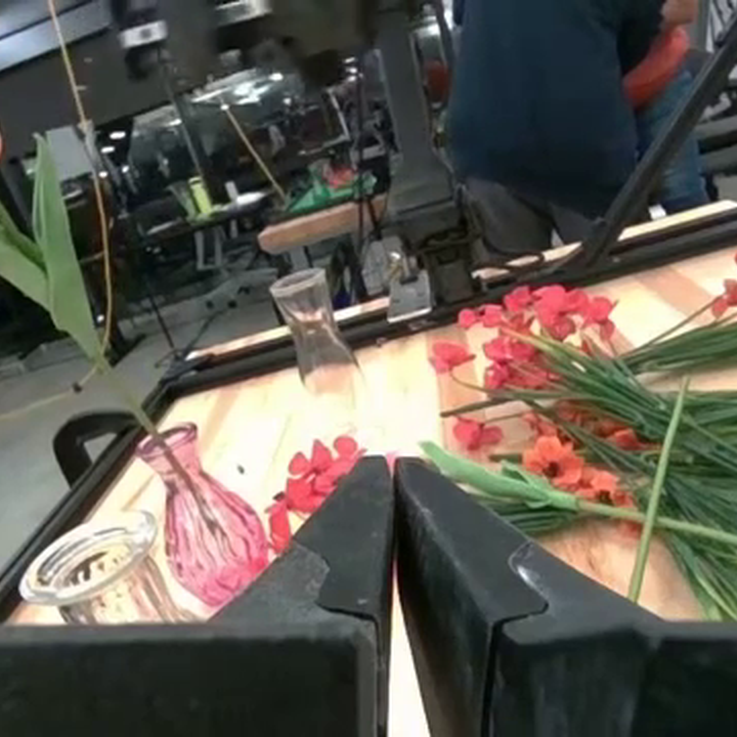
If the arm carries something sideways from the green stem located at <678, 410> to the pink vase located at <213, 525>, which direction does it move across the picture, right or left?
left
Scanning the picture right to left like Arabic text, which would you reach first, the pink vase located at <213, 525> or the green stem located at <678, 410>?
the green stem
